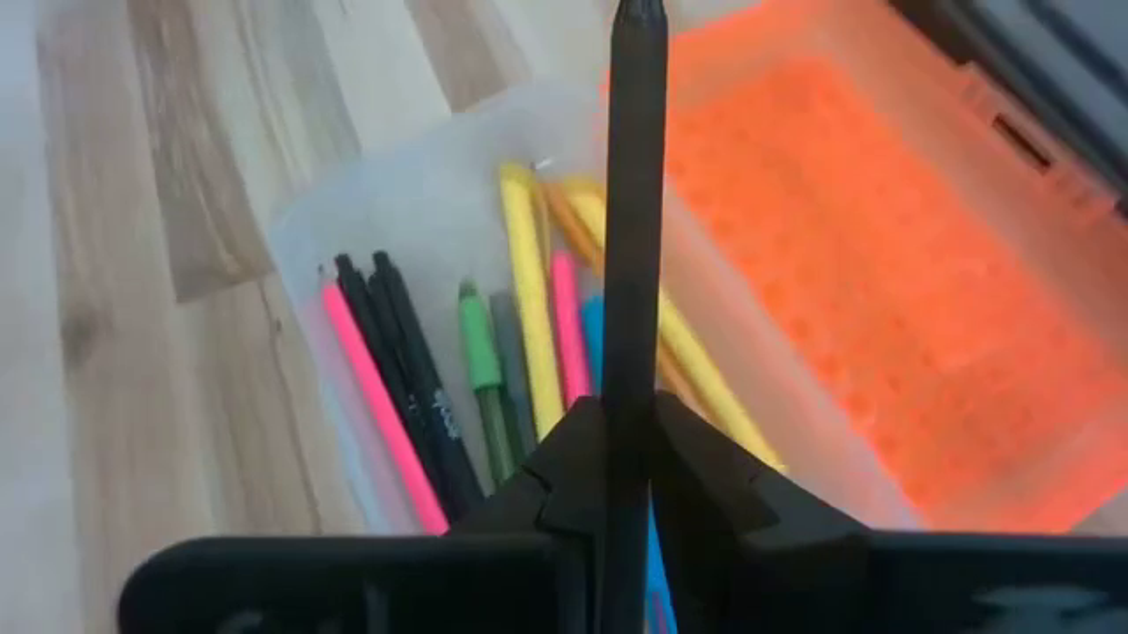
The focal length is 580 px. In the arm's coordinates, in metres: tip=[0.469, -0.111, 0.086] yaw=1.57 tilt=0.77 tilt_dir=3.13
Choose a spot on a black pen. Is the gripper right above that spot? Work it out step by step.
Black pen: pixel (637, 210)
Spot straight below the gripper: (620, 418)
Gap right in the image ≈ 0.001 m
Gap up in the image ≈ 0.028 m
Image right, in the arm's axes = (cos(yaw), sin(yaw)) = (cos(1.57), sin(1.57)) = (0.001, 1.000)
Image up, in the arm's axes = (-sin(yaw), cos(yaw)) = (-1.000, 0.001)
Move = gap right × image right + gap up × image up = 0.001 × (0.001, 1.000) + 0.028 × (-1.000, 0.001) = (-0.028, 0.001) m
Target = tip + move = (0.469, -0.111) + (-0.028, 0.001) = (0.441, -0.110) m
Distance to move = √((-0.028)² + 0.001²) = 0.028 m
Lined up (within 0.02 m)? 0.028 ≥ 0.02, so no
